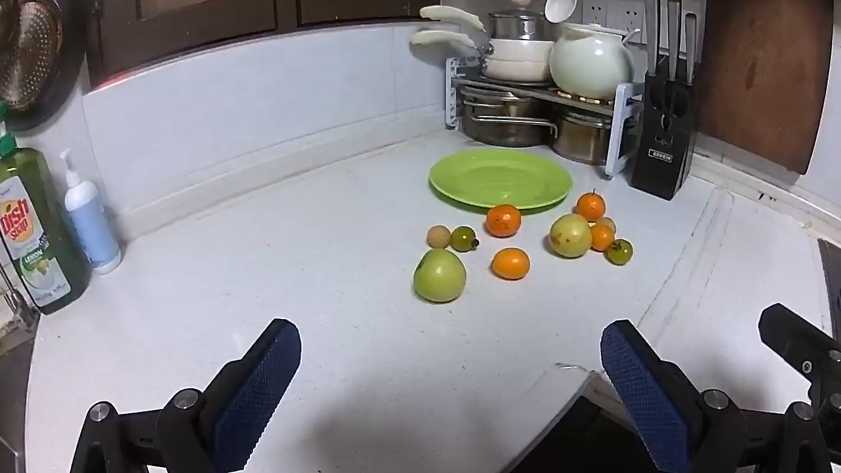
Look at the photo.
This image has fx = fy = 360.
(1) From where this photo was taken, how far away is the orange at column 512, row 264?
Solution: Looking through the camera, the orange at column 512, row 264 is about 0.362 metres away.
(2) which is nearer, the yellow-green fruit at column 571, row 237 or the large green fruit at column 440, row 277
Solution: For the yellow-green fruit at column 571, row 237 versus the large green fruit at column 440, row 277, closer to the camera is the large green fruit.
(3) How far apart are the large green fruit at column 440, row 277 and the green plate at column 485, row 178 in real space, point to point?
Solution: A string stretched from the large green fruit at column 440, row 277 to the green plate at column 485, row 178 would measure 0.291 metres.
